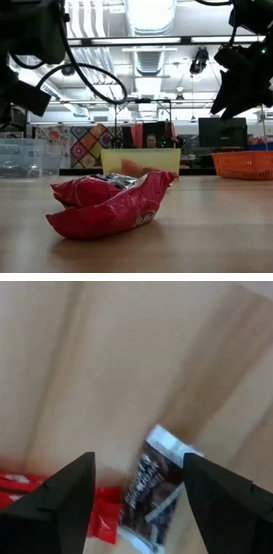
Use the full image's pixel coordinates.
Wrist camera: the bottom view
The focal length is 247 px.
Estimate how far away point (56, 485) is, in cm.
7.3
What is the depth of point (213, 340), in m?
0.10
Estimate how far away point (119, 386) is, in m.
0.12
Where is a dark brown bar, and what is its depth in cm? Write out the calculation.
Position in the image: (153, 498)
Opposite edges: (131, 481), (177, 500)
Apparent span = √((177 − 131)² + (500 − 481)²) = 50 px
Real span ≈ 2.5 cm
Depth = focal length × real span / apparent span = 247 × 2.5 / 50 = 12.3 cm
